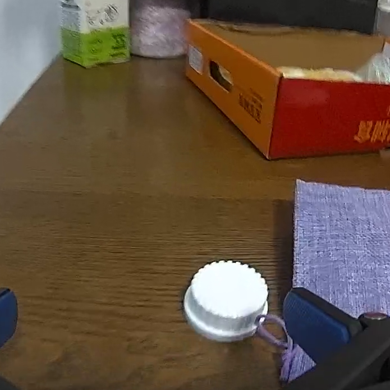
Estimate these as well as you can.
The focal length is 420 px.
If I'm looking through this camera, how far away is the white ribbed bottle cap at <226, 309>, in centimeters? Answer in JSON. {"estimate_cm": 18.2}
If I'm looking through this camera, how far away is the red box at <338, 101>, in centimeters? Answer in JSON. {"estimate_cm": 31.0}
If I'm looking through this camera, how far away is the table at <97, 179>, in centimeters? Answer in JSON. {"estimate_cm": 30.4}
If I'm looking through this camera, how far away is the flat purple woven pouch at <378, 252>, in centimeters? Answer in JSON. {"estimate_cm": 19.2}
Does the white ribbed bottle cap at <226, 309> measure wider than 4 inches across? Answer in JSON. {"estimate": false}
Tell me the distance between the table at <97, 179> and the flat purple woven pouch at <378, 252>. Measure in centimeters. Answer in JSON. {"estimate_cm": 19.6}
